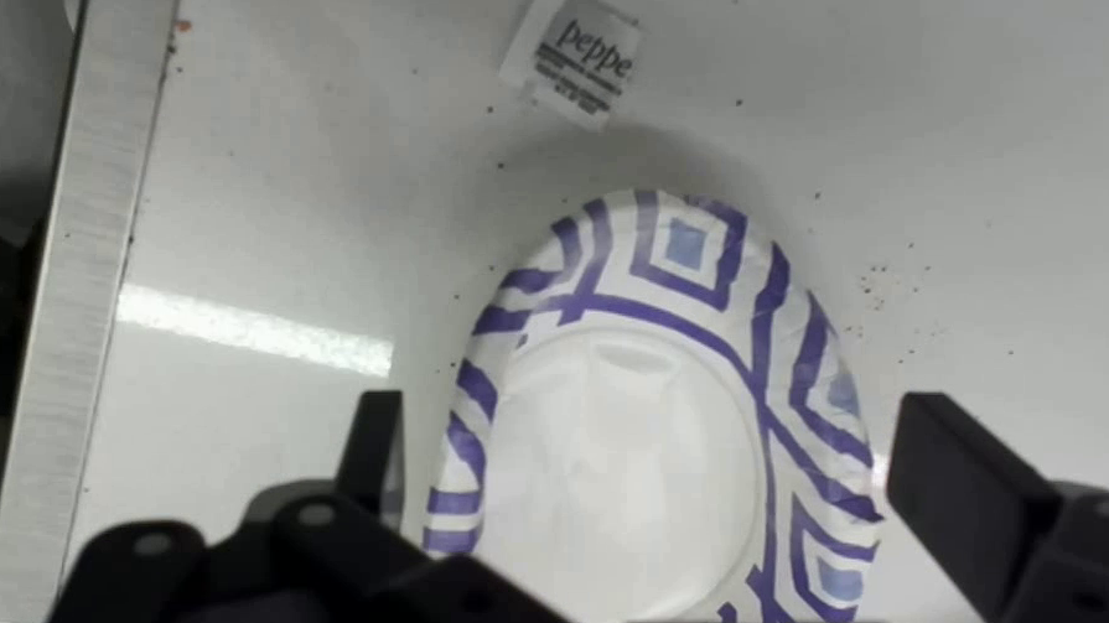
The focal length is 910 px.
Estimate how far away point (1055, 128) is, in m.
0.239
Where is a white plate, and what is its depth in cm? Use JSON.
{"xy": [616, 472], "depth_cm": 25.5}
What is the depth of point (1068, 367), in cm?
26.5
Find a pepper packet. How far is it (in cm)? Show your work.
Pixel: (576, 53)
Edge pixels: (517, 24), (628, 81)
Apparent size = sqrt((628 - 517)**2 + (81 - 24)**2) = 125 px
Real size ~ 3.0 cm
Depth = focal length * real size / apparent size = 910 * 3.0 / 125 = 21.8 cm
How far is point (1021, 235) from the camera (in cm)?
24.8
